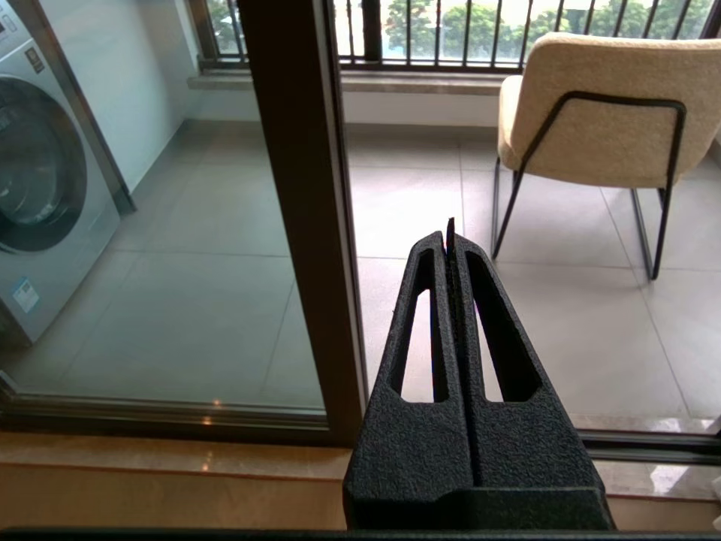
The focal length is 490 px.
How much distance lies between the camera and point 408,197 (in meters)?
2.00

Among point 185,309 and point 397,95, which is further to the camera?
point 397,95

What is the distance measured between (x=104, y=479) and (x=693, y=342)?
5.615 ft

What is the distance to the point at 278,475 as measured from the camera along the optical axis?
1210mm

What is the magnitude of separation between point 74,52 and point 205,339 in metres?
0.57

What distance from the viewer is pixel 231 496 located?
1188 mm

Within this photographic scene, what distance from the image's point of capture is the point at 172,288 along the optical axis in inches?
35.34

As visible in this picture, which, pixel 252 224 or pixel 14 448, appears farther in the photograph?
pixel 14 448

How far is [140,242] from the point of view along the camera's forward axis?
0.81 metres

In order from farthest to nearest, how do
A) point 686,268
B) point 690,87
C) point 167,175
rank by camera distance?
1. point 686,268
2. point 690,87
3. point 167,175

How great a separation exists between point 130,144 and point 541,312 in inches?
50.55

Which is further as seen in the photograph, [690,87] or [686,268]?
[686,268]

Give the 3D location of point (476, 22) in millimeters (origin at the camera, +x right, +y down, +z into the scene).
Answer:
(498, -1063, 2062)

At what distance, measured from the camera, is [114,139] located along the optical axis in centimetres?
68.8

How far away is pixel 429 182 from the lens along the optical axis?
2.07 meters

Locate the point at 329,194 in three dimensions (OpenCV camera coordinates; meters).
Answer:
(-0.042, -0.102, 0.670)

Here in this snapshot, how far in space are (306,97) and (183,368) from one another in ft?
2.48

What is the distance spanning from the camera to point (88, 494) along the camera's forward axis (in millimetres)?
1225

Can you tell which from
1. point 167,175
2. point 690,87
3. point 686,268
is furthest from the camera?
point 686,268

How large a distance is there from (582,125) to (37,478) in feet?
5.54

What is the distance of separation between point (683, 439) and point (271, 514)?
1.06 m

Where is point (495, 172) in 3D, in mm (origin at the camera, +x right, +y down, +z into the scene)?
(561, -407, 1995)

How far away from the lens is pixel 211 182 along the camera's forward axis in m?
0.71
